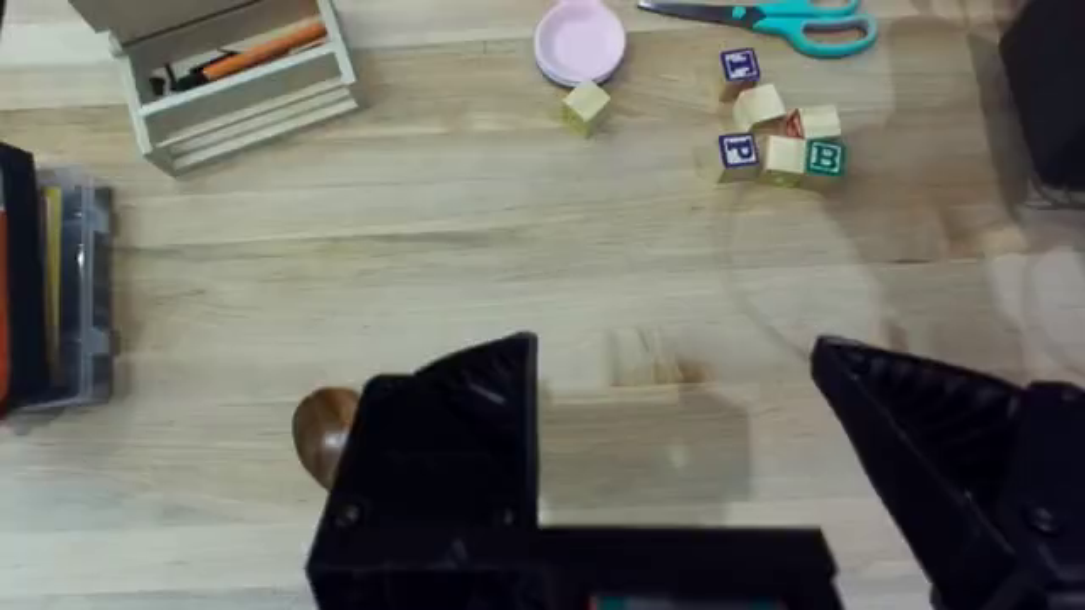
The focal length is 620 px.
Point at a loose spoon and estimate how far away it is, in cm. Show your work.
Position in the image: (324, 429)
Opposite edges: (306, 470), (334, 387)
Span in the image = √((334 - 306)² + (470 - 387)²) = 88 px
Actual span ≈ 6.5 cm
Depth = focal length · actual span / span in the image = 620 · 6.5 / 88 = 45.8 cm
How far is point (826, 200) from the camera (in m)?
0.520
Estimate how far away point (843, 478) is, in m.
0.468
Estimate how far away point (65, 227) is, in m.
0.507
